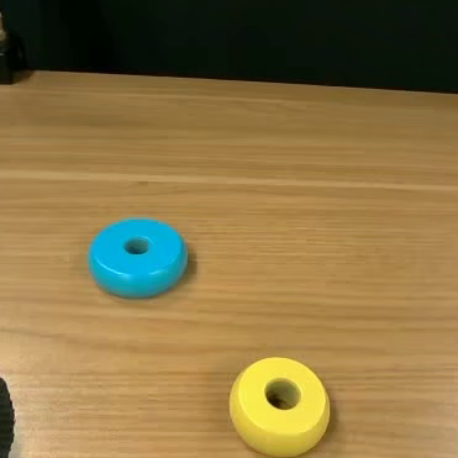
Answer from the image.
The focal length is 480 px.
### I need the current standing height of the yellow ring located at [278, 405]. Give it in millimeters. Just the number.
22

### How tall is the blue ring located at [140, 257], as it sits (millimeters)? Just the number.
21

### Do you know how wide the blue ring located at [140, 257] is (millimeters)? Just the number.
61

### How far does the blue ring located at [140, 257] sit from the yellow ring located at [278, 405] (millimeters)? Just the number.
124

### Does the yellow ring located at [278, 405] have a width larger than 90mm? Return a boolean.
False

